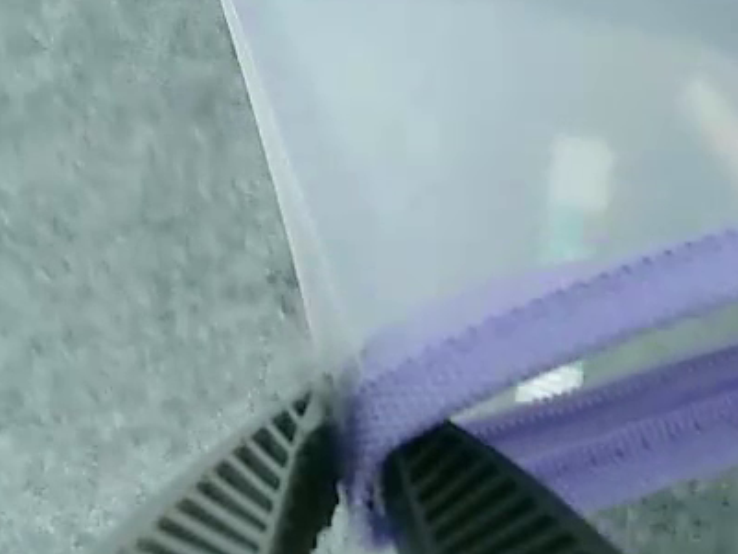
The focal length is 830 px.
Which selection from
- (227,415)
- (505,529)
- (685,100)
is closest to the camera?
(505,529)

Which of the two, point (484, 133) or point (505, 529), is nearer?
point (505, 529)

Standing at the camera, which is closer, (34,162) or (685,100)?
(685,100)

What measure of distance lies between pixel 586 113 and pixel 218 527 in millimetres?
191

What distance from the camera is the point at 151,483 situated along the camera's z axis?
0.903 ft

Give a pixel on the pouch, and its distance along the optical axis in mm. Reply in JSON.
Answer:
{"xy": [554, 179], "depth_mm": 249}

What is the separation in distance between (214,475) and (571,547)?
0.045 metres

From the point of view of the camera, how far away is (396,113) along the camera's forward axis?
255 millimetres

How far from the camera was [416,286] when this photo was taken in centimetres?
24.7

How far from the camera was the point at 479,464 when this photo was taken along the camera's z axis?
0.109 m

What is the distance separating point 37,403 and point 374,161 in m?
0.137

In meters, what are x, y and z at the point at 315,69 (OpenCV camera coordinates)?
(-0.017, -0.064, 0.258)

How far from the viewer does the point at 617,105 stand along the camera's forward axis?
0.249m

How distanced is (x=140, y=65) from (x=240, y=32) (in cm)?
3.5

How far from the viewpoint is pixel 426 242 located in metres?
0.250

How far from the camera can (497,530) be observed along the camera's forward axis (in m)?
0.095

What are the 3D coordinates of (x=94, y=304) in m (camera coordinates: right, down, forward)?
(-0.090, 0.009, 0.278)

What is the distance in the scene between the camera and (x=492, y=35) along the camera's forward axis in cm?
25.3
